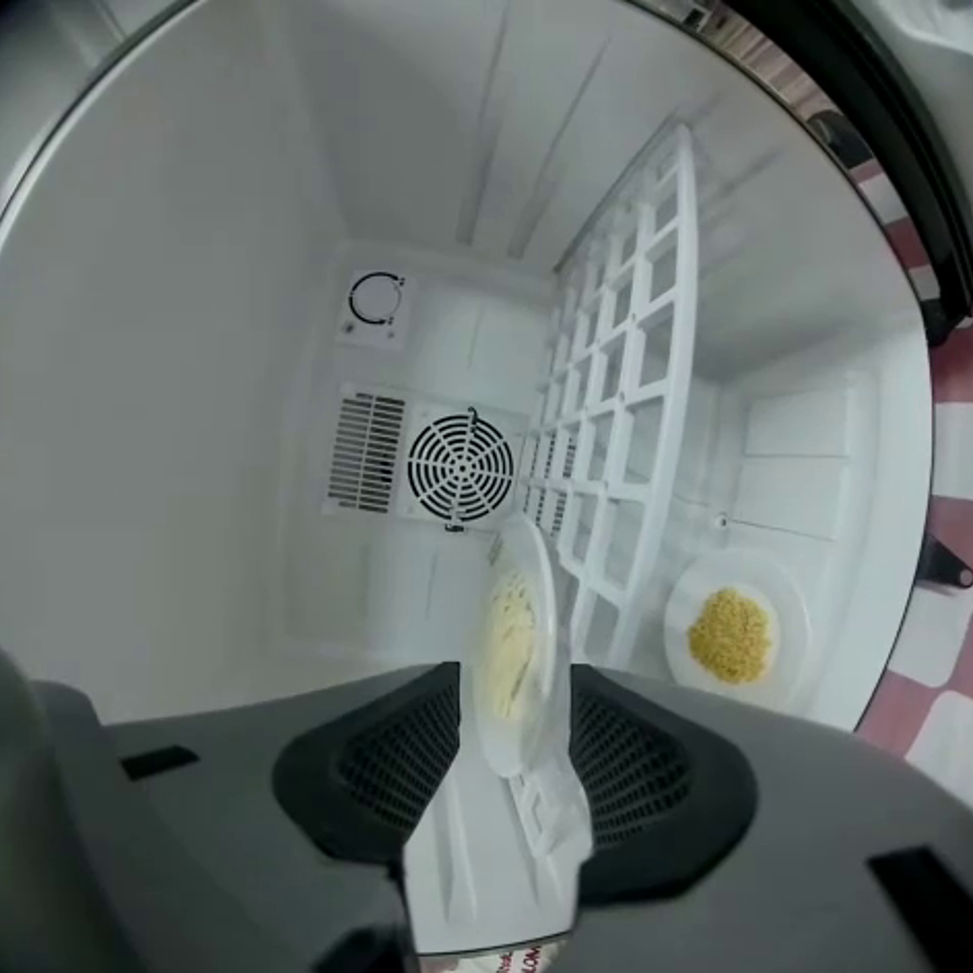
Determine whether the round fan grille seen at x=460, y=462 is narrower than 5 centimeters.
no
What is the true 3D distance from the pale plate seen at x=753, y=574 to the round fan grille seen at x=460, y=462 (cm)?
It's about 26.0 centimeters.
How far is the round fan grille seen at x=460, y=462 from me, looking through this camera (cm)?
22.5 centimeters from the camera.
